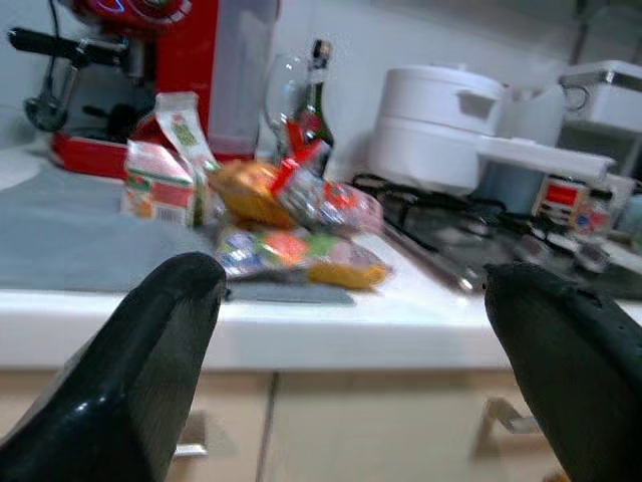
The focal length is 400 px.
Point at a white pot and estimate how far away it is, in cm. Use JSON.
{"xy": [459, 99], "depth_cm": 56.4}
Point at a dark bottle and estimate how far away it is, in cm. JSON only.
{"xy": [311, 117], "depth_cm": 66.0}
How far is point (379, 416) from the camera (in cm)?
30.5
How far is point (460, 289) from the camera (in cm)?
33.6
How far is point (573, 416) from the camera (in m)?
0.072
